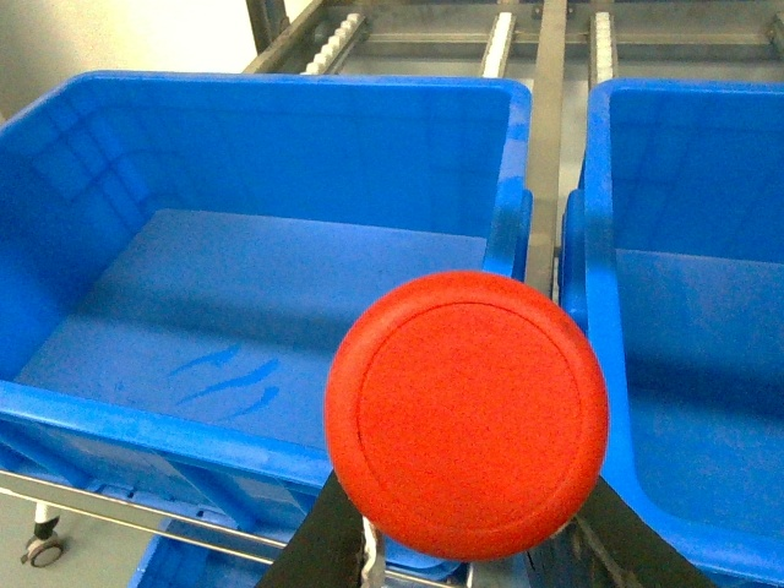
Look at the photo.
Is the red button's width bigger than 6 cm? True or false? false
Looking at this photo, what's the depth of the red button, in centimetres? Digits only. 5.9
